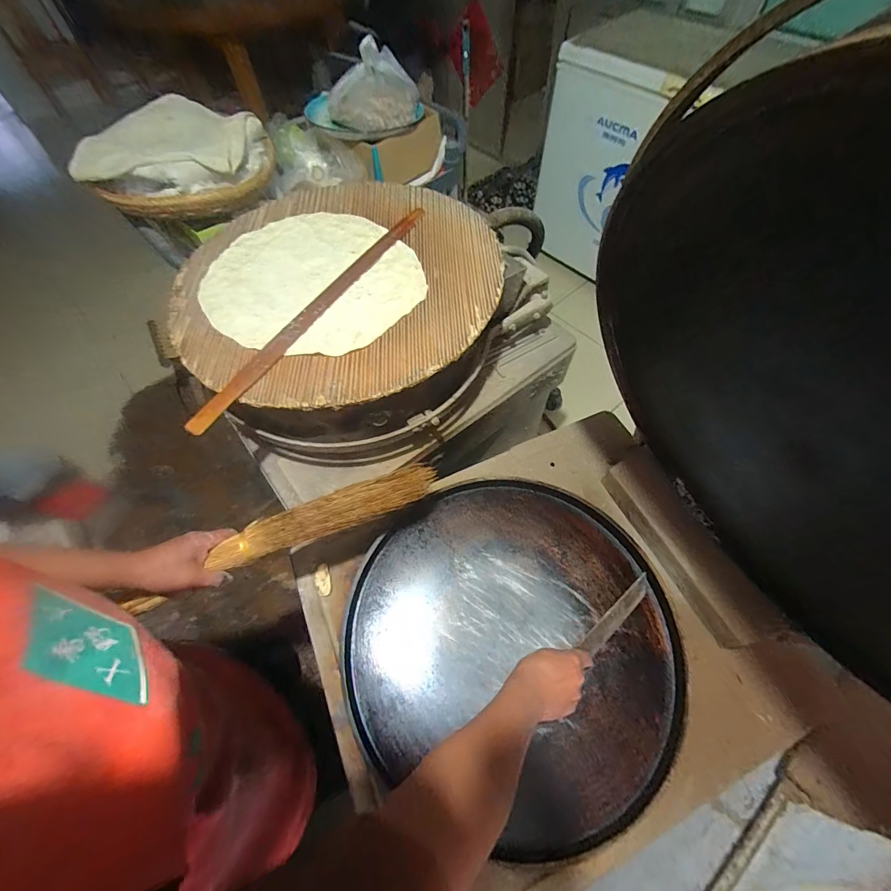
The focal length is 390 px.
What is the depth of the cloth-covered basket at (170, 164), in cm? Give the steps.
Endpoints: (69, 160), (273, 160)
True span ≈ 50.1 cm
Span in the image = 273 − 69 = 204 px
Depth = focal length × true span / span in the image = 390 × 50.1 / 204 = 95.8 cm
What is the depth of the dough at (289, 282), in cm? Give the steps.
Endpoints: (198, 282), (427, 291)
True span ≈ 44.8 cm
Span in the image = √((427 − 198)² + (291 − 282)²) = 229 px
Depth = focal length × true span / span in the image = 390 × 44.8 / 229 = 76.3 cm
